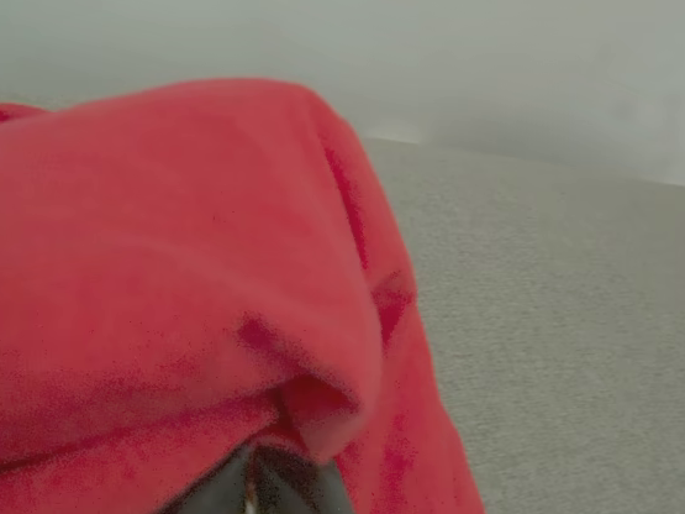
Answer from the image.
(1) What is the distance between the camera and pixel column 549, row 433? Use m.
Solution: Approximately 0.235 metres
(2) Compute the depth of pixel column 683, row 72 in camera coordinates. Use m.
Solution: Approximately 0.684 metres
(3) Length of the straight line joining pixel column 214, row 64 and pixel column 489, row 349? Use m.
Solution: Approximately 0.385 metres
